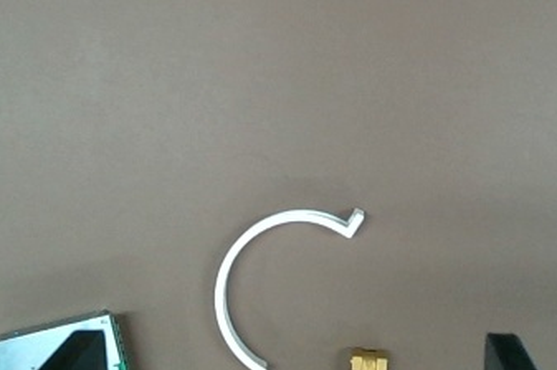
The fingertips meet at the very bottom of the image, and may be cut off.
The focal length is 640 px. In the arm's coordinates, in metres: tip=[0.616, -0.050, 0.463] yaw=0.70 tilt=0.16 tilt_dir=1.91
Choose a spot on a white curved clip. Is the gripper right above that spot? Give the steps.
White curved clip: pixel (295, 217)
Going straight down, the gripper lands at: (300, 221)
Gap right in the picture ≈ -0.005 m
Gap up in the picture ≈ 0.004 m
Picture right, in the arm's axes = (cos(yaw), sin(yaw)) = (cos(0.70), sin(0.70)) = (0.765, 0.644)
Picture up, in the arm's axes = (-sin(yaw), cos(yaw)) = (-0.644, 0.765)
Move = gap right × picture right + gap up × picture up = -0.005 × (0.765, 0.644) + 0.004 × (-0.644, 0.765) = (-0.006, 0.000) m
New position = tip + move = (0.616, -0.050) + (-0.006, 0.000) = (0.610, -0.050) m
Distance to move = √((-0.006)² + 0.000²) = 0.006 m
Lined up (within 0.02 m)? 0.006 < 0.02, so yes
